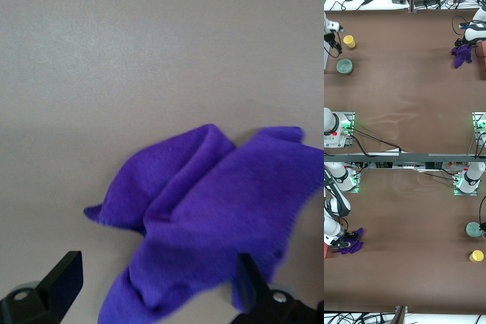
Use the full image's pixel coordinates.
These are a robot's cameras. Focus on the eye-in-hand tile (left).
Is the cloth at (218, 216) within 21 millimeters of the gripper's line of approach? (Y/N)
N
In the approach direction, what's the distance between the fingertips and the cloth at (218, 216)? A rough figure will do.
1 inch
